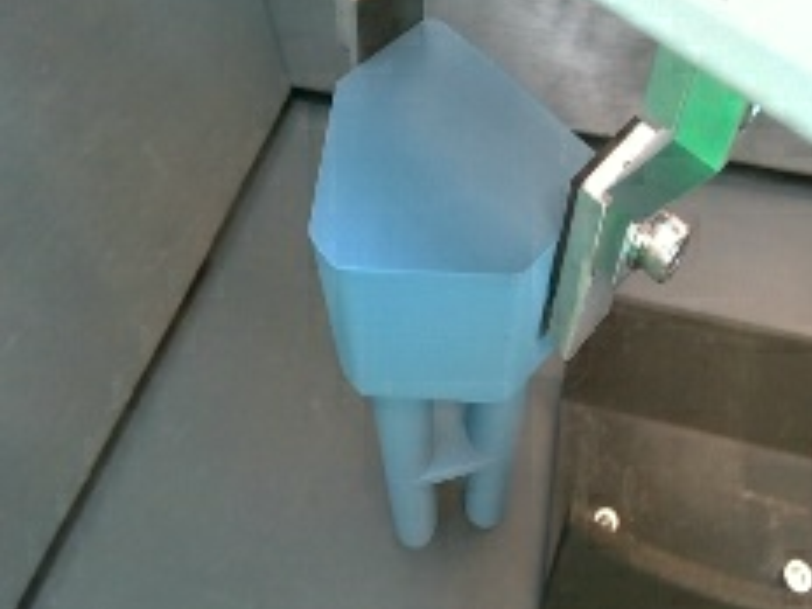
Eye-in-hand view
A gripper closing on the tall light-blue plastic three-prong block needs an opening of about 6.0 cm.
